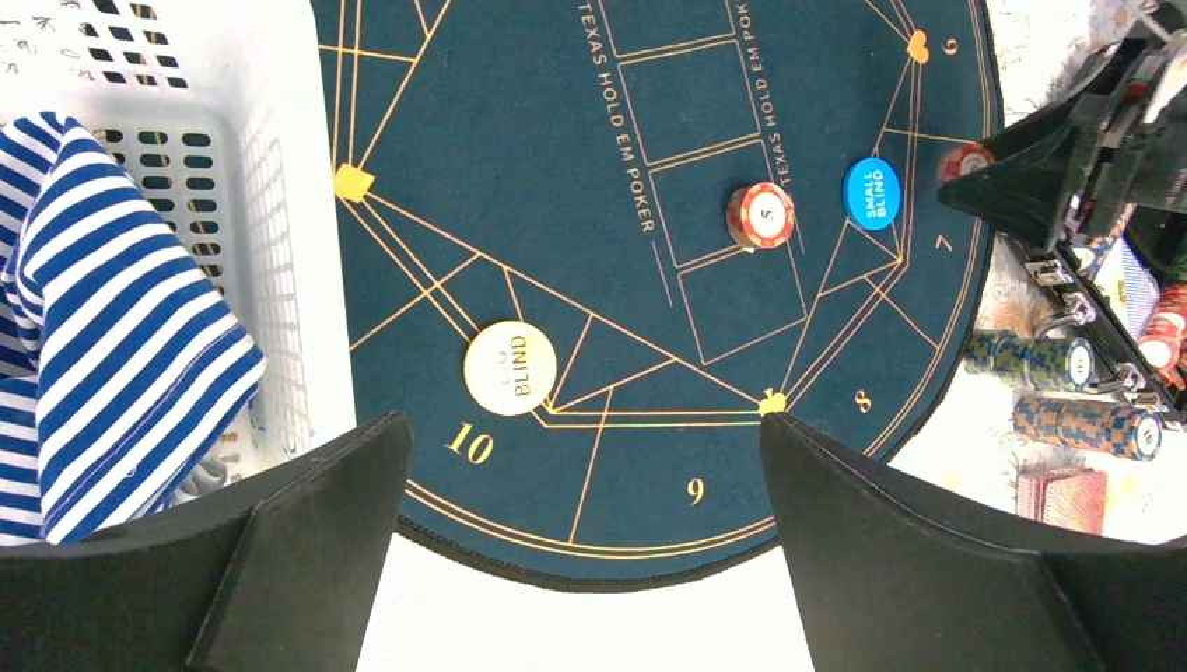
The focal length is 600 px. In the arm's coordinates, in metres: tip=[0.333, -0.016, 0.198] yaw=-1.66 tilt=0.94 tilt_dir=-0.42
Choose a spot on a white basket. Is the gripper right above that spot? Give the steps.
White basket: at (186, 76)
Going straight down, the gripper lands at: (452, 375)
Offset right in the picture ≈ -0.113 m
Offset up in the picture ≈ 0.125 m
Picture right, in the arm's axes = (cos(yaw), sin(yaw)) = (cos(-1.66), sin(-1.66)) = (-0.089, -0.996)
Picture up, in the arm's axes = (-sin(yaw), cos(yaw)) = (0.996, -0.089)
Move = offset right × picture right + offset up × picture up = -0.113 × (-0.089, -0.996) + 0.125 × (0.996, -0.089) = (0.135, 0.101) m
New position = tip + move = (0.333, -0.016) + (0.135, 0.101) = (0.468, 0.085) m
Length of the move = √(0.135² + 0.101²) = 0.169 m
Lined up (within 0.02 m)? 0.169 ≥ 0.02, so no
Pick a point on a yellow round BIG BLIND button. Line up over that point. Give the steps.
Yellow round BIG BLIND button: at (508, 370)
Going straight down, the gripper lands at: (452, 375)
Offset right in the picture ≈ 0.029 m
Offset up in the picture ≈ 0.002 m
Picture right, in the arm's axes = (cos(yaw), sin(yaw)) = (cos(-1.66), sin(-1.66)) = (-0.089, -0.996)
Picture up, in the arm's axes = (-sin(yaw), cos(yaw)) = (0.996, -0.089)
Move = offset right × picture right + offset up × picture up = 0.029 × (-0.089, -0.996) + 0.002 × (0.996, -0.089) = (-0.001, -0.029) m
New position = tip + move = (0.333, -0.016) + (-0.001, -0.029) = (0.332, -0.045) m
Length of the move = √((-0.001)² + (-0.029)²) = 0.029 m
Lined up before the move (within 0.02 m)? 0.029 ≥ 0.02, so no
